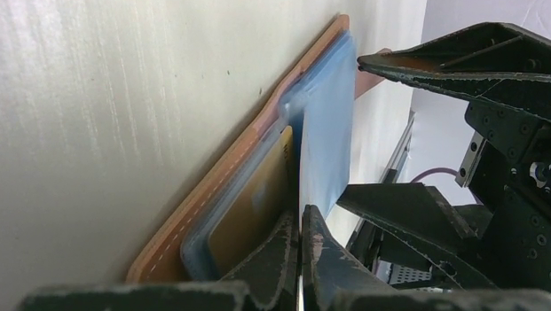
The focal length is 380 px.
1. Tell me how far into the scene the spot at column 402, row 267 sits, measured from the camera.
0.404 m, roughly.
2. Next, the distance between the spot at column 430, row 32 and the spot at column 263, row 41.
The distance is about 0.554 m.
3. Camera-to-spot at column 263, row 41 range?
It's roughly 0.126 m from the lens.
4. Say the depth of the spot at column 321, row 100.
0.161 m, roughly.
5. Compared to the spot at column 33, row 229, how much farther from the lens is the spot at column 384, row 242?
Around 0.323 m deeper.
